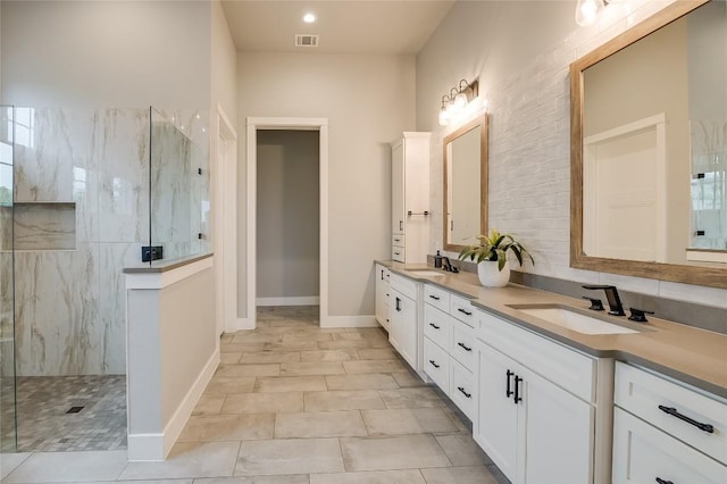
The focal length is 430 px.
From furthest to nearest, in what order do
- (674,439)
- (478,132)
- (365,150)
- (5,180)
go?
(365,150), (478,132), (5,180), (674,439)

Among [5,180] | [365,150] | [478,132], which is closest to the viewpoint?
[5,180]

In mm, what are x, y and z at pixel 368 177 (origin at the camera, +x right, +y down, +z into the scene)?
(64, -800, 5312)

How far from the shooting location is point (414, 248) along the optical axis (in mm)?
4711

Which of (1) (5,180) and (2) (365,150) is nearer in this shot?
(1) (5,180)

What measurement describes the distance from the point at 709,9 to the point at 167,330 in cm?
282

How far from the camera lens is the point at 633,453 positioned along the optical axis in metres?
1.19

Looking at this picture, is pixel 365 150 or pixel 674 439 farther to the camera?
pixel 365 150

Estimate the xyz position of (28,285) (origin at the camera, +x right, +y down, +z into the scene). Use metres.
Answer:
(-2.72, 0.36, 3.46)

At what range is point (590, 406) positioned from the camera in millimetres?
1310

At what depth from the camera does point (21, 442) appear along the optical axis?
2.40 metres

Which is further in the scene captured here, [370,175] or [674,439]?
[370,175]

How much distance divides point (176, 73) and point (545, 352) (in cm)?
346

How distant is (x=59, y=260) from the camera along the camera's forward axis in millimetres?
3463

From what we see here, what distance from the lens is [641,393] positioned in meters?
1.18

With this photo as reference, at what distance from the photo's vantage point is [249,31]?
4.56 meters

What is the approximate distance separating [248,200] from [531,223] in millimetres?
3438

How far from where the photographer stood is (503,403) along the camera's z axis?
6.14ft

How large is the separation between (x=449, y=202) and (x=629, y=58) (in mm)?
2309

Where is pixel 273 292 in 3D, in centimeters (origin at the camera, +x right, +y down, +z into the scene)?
(-146, 82, 691)

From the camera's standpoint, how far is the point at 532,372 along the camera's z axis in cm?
165

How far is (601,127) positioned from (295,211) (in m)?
5.42

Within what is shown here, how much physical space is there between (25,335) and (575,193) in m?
4.17
